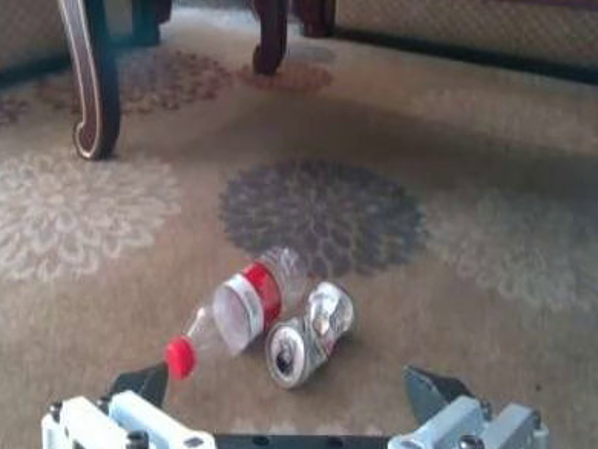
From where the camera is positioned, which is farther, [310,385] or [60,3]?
[60,3]

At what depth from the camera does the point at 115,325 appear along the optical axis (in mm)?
620

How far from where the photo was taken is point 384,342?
0.631m

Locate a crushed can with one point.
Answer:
(308, 334)

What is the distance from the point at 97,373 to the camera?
55.8 cm

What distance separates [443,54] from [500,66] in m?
0.187

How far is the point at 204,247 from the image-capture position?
30.32 inches

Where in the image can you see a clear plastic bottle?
[232,317]

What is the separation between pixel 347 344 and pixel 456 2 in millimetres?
1332

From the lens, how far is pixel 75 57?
3.075 ft

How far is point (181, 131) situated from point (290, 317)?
0.618 m

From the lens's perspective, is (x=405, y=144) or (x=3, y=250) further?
(x=405, y=144)

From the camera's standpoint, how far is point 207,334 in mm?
550

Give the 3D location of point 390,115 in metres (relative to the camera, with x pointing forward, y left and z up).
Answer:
(1.286, -0.229, 0.208)

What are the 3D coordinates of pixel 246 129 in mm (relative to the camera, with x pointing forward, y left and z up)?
(1159, 125, 167)

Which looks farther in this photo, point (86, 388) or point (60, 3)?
point (60, 3)

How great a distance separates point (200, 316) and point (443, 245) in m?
0.429

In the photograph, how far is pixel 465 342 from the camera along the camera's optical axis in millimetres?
641

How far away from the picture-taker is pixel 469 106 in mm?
1372
